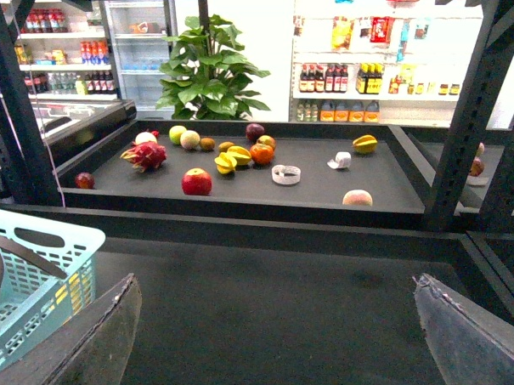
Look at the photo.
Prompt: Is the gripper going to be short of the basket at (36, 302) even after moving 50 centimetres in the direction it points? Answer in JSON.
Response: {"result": false}

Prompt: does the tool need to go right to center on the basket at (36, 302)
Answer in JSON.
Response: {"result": false}

